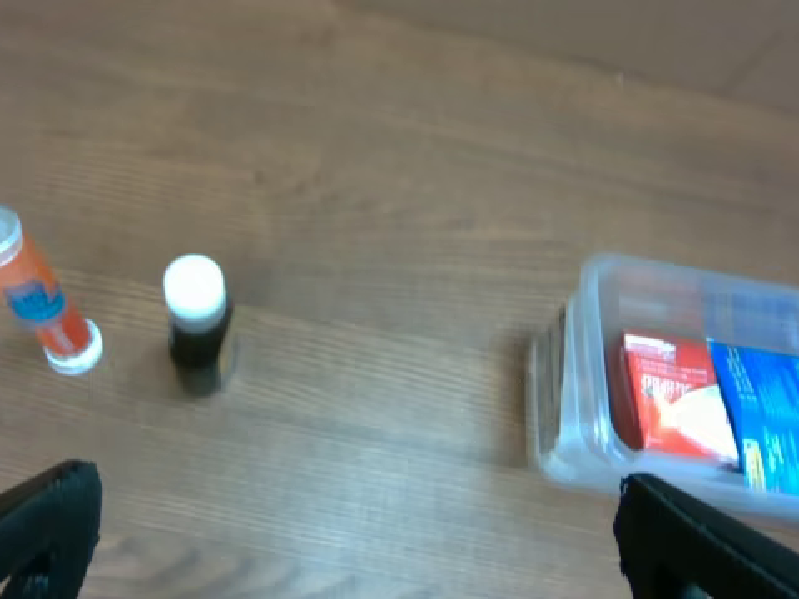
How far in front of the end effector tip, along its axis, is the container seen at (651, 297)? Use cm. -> Around 25.9 cm
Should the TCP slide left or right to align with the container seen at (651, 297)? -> Right
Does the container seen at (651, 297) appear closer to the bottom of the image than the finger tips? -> No
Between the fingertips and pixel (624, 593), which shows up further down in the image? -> Pixel (624, 593)
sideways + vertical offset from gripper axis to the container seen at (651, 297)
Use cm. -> Right by 20.0 cm, then down by 8.6 cm
